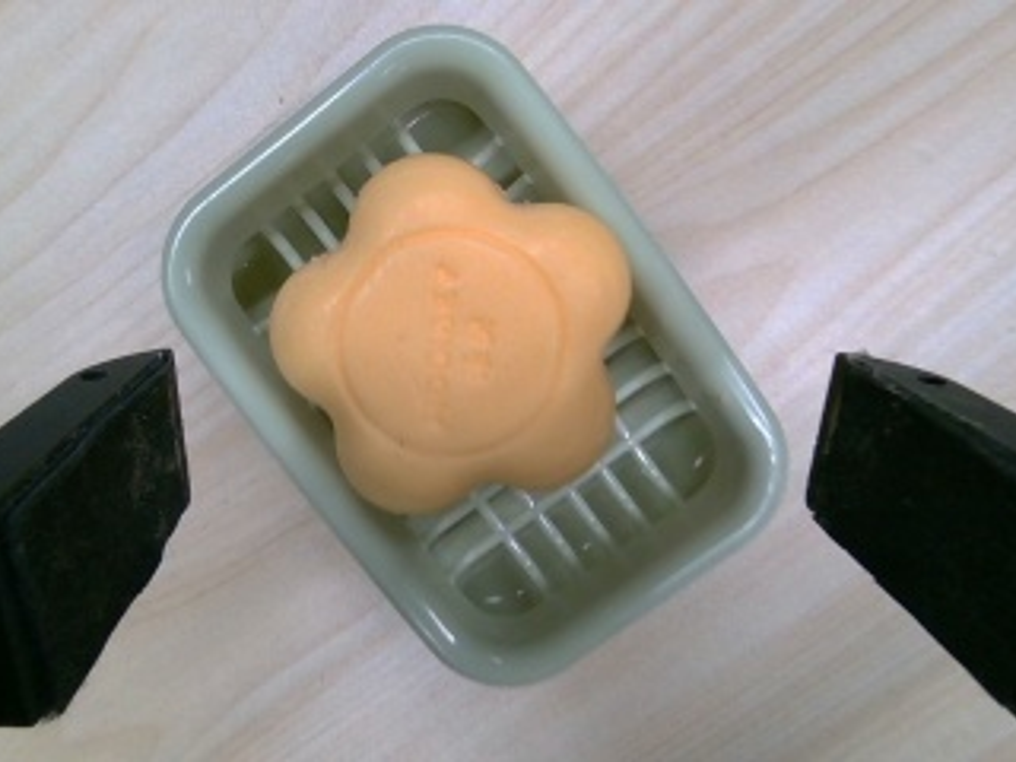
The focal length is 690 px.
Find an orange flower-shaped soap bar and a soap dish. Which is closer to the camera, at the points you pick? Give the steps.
Orange flower-shaped soap bar: pixel (442, 328), depth ≈ 11.4 cm
Soap dish: pixel (522, 573), depth ≈ 15.6 cm
Comparison: 11.4 < 15.6
Closer: orange flower-shaped soap bar
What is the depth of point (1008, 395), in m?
0.164
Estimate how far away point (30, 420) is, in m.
0.075
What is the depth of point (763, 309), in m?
0.164
